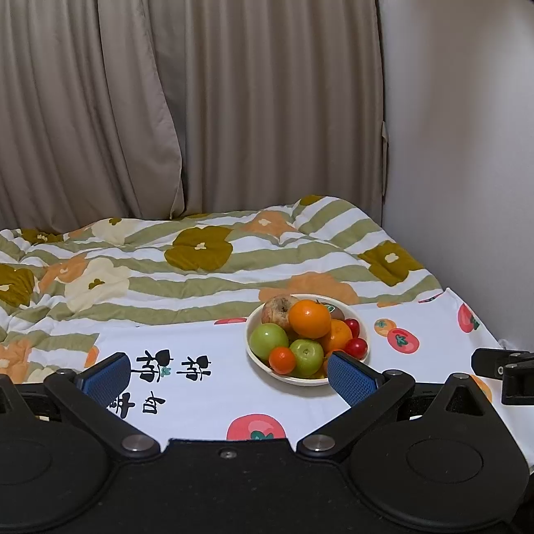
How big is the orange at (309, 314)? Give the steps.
Physical size ~ 5.2 cm
Opposite edges: (309, 300), (309, 338)
Apparent size = 338 - 300 = 38 px
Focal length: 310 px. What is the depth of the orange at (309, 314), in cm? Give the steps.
Distance from the camera = focal length * physical size / apparent size = 310 * 5.2 / 38 = 42.4 cm
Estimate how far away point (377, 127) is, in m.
1.209
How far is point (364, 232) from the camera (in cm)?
109.0
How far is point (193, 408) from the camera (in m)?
0.391
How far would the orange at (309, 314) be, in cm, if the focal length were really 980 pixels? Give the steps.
Distance from the camera = focal length * physical size / apparent size = 980 * 5.2 / 38 = 134.1 cm
